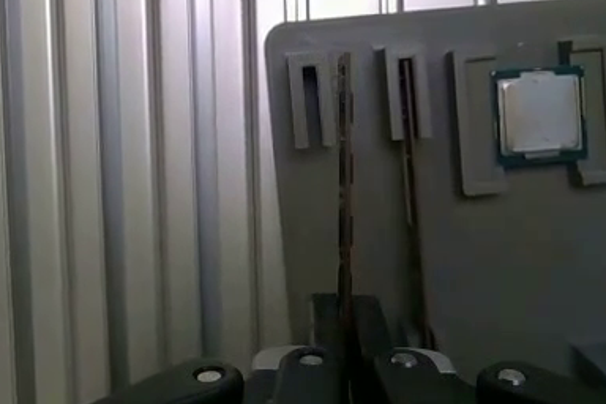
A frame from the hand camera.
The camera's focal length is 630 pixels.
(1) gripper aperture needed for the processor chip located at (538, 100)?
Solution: 36 mm
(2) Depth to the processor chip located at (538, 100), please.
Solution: 242 mm
